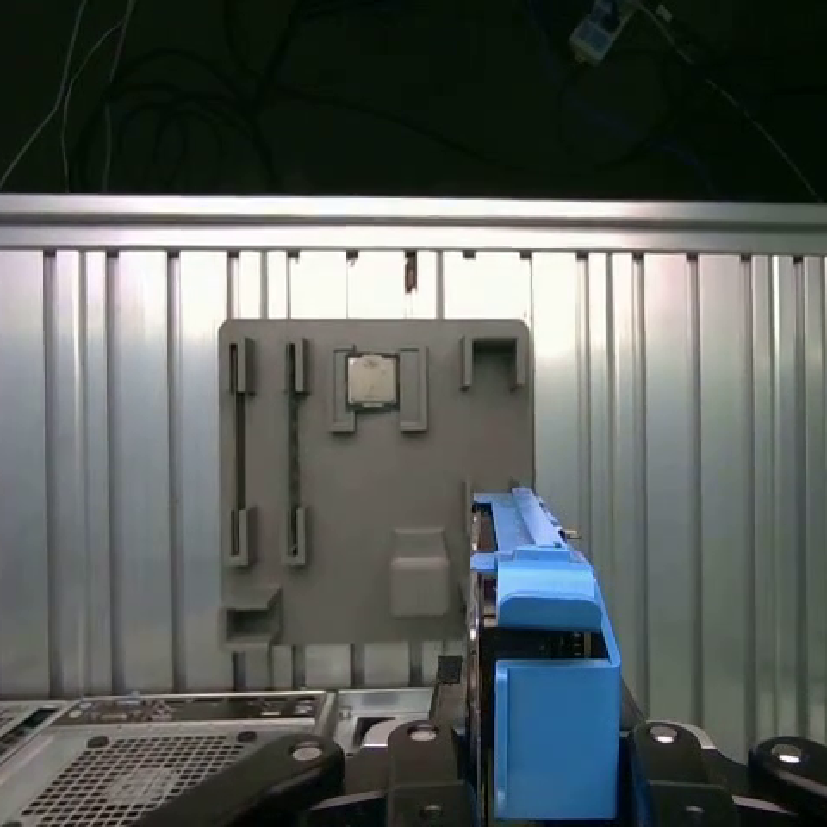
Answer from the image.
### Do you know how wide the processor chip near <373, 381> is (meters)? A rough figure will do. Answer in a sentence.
To fit around the processor chip near <373, 381>, the fingers should spread 0.03 meters.

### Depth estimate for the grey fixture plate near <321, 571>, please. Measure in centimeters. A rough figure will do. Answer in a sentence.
In this image, the depth of the grey fixture plate near <321, 571> is roughly 45 centimeters.

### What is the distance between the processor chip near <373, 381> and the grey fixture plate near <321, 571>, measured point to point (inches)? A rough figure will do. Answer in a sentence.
The real-world distance between the processor chip near <373, 381> and the grey fixture plate near <321, 571> is approximately 5 inches.

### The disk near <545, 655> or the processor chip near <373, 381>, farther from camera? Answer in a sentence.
Of the pair the disk near <545, 655> and the processor chip near <373, 381>, the one farther out is the processor chip.

